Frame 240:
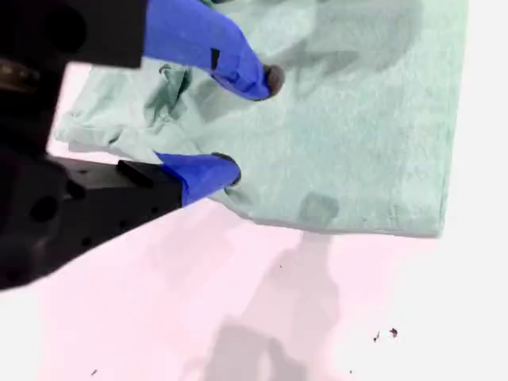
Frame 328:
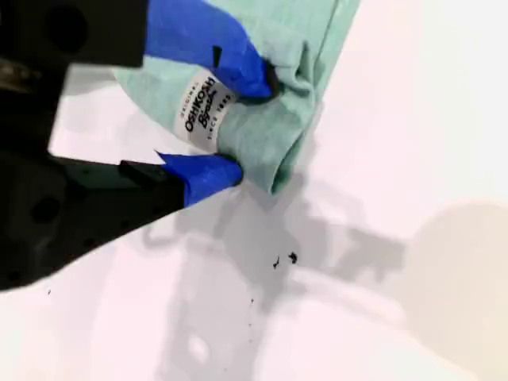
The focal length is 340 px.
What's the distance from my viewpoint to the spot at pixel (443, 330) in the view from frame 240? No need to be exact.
Approximately 13 cm.
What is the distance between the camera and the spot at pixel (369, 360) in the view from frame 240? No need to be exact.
Approximately 14 cm.
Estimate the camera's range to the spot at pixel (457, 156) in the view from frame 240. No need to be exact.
Approximately 14 cm.
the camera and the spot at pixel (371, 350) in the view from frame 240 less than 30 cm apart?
Yes.
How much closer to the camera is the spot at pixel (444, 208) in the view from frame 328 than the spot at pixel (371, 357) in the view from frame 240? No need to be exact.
4 cm.
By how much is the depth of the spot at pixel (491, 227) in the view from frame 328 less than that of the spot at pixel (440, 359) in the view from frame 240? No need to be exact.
4 cm.
